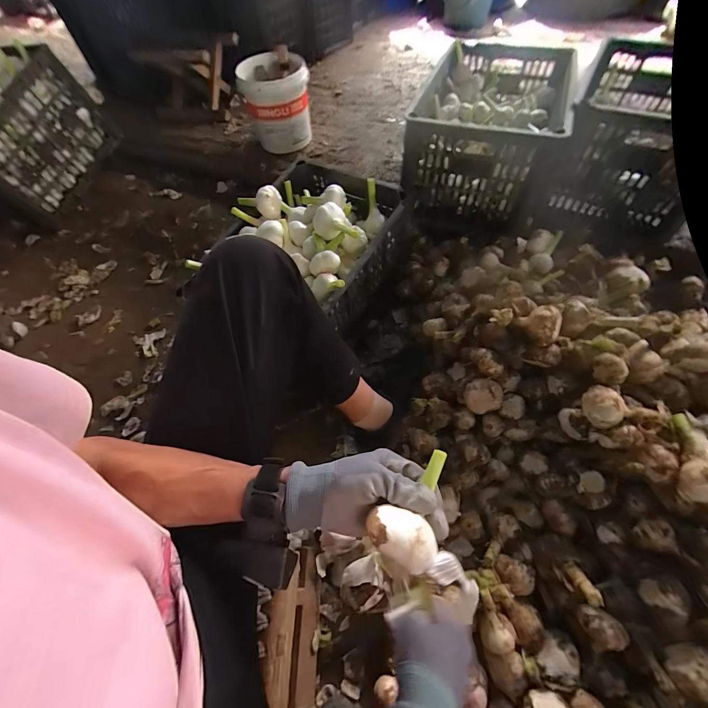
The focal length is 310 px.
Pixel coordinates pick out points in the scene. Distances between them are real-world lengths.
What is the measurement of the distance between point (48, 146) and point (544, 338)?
137.8 cm

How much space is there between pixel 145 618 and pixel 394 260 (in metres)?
0.730

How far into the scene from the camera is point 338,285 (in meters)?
0.530

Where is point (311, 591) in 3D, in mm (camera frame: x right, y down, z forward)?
(-66, 371, 486)

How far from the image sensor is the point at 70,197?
3.242 ft

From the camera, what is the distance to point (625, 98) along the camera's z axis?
846 mm

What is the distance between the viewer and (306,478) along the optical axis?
0.930 feet

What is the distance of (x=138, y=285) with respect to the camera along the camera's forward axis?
910 millimetres

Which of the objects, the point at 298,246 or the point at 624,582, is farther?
the point at 298,246

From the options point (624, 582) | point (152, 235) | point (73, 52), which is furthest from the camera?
point (73, 52)

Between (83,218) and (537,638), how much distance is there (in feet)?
4.978

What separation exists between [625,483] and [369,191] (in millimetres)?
698

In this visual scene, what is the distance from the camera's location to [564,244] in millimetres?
784

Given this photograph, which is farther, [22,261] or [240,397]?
[22,261]

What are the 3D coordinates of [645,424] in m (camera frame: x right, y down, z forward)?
(0.405, 0.098, 0.433)

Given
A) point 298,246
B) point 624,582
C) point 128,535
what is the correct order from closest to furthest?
point 128,535 < point 624,582 < point 298,246

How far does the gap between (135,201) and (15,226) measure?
0.370 meters

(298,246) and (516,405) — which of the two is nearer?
(516,405)

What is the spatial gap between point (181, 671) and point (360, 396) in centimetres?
36.8

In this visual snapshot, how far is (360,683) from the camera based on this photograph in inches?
17.67

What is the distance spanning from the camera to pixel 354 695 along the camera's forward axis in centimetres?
43.6

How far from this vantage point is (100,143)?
1004 mm

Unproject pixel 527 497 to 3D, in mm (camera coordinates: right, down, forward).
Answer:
(302, 249, 540)
